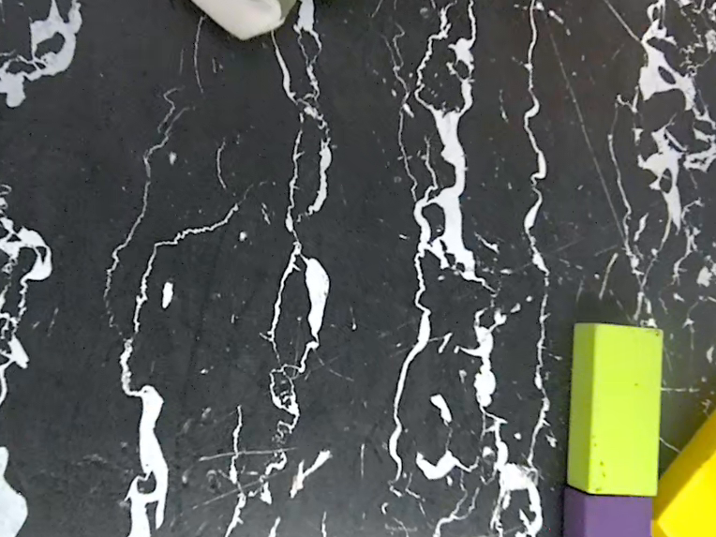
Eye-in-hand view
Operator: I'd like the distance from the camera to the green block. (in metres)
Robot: 0.243
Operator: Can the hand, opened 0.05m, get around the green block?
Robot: Yes.
